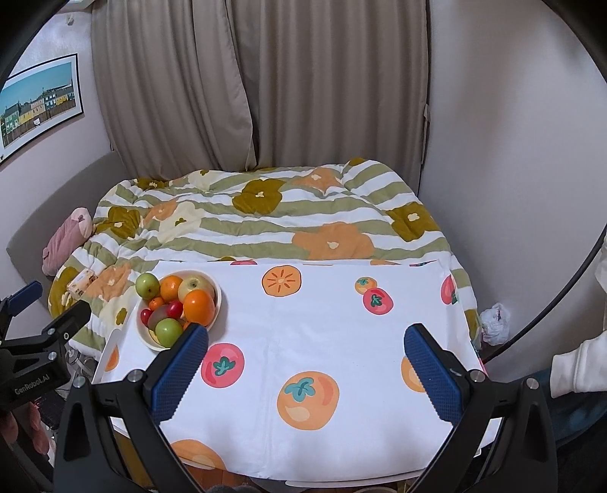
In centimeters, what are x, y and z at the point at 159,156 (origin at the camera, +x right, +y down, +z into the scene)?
(-100.9, -72.0, 128.4)

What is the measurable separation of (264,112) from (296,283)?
1080 millimetres

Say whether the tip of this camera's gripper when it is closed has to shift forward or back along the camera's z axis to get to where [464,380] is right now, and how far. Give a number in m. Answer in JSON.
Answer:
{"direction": "back", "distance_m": 0.067}

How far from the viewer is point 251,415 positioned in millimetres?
281

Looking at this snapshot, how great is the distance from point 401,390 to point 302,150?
53.56 inches

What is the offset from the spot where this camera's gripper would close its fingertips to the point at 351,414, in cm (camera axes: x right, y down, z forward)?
(6.8, 18.8, 14.9)

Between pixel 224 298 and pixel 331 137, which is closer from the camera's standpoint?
pixel 224 298

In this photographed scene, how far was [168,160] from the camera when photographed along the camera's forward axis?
134.1cm

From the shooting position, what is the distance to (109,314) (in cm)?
61.6

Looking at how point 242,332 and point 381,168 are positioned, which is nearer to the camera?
point 242,332

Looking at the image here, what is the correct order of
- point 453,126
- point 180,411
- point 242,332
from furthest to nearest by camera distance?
point 453,126
point 242,332
point 180,411

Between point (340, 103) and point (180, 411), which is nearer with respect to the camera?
point (180, 411)

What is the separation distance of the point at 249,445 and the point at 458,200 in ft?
3.994

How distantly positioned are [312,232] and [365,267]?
409 mm

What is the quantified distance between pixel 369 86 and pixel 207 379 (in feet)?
4.785

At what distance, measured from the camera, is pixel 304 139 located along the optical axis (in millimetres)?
1278

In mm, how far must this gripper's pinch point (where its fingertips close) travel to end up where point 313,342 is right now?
265

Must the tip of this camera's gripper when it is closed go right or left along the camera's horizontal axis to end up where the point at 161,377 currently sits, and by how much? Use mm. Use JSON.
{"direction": "left", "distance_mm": 53}

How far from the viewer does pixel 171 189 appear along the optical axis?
51.28 inches

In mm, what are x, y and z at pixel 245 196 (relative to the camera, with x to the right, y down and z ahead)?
(-281, -305, 1075)

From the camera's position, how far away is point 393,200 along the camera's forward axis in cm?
99.6

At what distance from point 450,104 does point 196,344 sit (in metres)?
1.347

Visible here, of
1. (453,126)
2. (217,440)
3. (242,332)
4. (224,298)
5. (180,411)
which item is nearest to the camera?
(217,440)

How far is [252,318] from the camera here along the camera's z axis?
412 mm

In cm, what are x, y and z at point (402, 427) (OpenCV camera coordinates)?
(14.4, 24.4, 24.9)

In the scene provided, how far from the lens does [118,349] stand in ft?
1.115

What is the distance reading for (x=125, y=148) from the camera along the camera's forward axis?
117.2cm
